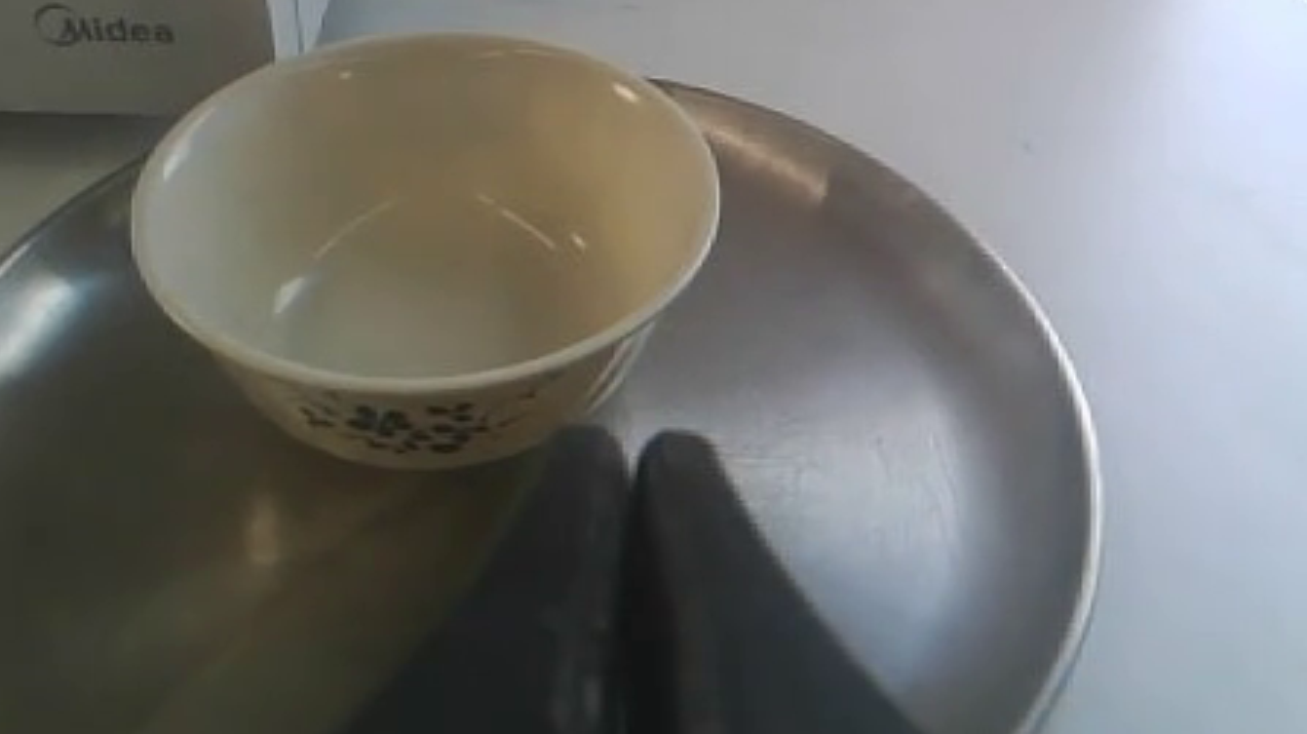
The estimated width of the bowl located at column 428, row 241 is 12.4 cm.
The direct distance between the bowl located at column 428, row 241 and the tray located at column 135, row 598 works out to 12.2 cm.
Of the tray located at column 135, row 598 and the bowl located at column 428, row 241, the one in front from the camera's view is the tray.
